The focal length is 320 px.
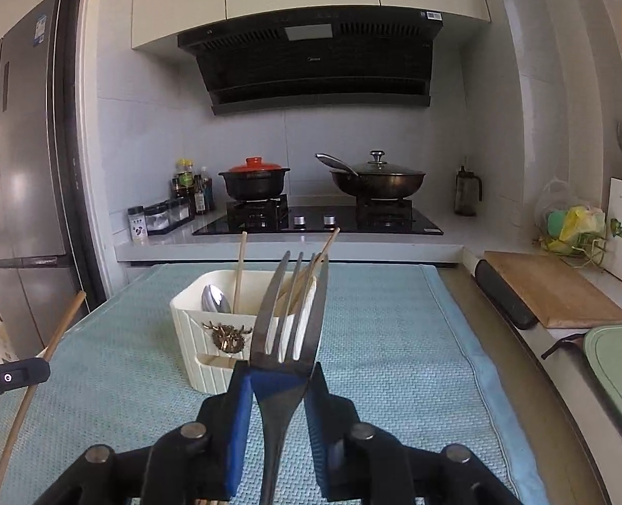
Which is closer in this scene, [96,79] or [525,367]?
[525,367]

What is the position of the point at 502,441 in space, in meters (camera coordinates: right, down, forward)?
(0.223, 0.200, 0.260)

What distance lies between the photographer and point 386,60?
993 mm

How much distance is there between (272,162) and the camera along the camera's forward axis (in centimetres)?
131.9

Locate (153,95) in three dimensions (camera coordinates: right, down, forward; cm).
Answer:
(-60.0, -64.4, 103.7)

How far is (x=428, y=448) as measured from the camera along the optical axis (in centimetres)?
27.0

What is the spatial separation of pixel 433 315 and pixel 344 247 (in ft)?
1.029

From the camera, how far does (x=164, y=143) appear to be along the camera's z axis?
3.803 feet

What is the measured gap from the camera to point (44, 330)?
0.981 metres

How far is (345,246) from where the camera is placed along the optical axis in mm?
792

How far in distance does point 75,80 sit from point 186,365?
90.3cm

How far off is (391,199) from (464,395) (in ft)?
2.441

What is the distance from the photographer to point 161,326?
52.8 cm

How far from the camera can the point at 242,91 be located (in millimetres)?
1135

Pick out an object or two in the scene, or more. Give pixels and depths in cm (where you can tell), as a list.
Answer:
- red-lidded pot [254, 179]: 101.7 cm
- fridge [18, 135]
- wok [377, 182]: 91.8 cm
- metal fork [279, 419]
- holder [199, 357]: 34.5 cm
- wooden cutting board [550, 290]

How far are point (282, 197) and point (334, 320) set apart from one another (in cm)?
69.9

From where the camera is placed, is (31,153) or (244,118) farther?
(244,118)

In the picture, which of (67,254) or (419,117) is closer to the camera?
(67,254)
